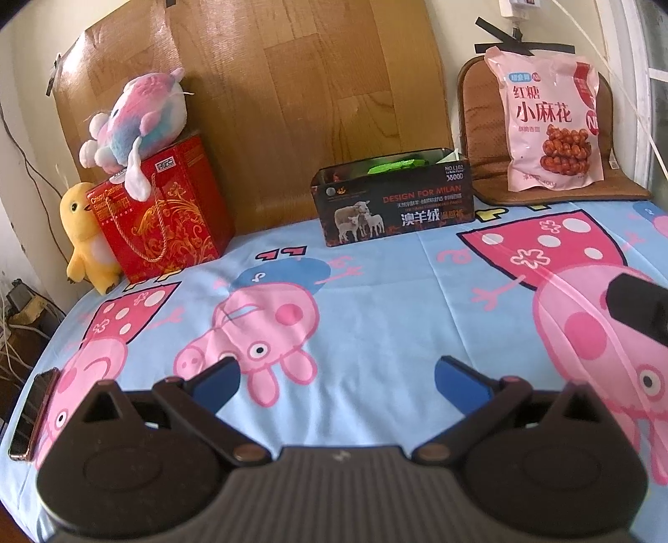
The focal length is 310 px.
> is the camera less than 80 centimetres away from the green packet at pixel 397,166
(yes/no)
Yes
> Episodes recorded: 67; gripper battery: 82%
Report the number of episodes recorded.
67 episodes
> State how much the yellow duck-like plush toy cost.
The photo can't show what the yellow plush toy cost.
> At what distance from the camera does the brown cushion at pixel 479,125 appear in cm?
Approx. 43.7 centimetres
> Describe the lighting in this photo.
The scene is brightly and fairly evenly lit, with what looks like daylight.
> How much distance separates the camera from the black open box at pixel 397,205 in cm?
Approx. 37.2 centimetres
> So how far away from us is the red gift bag at pixel 163,213 in this picture in cm?
Approx. 42.1 centimetres
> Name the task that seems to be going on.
Possibly picking up or sorting items on a covered surface
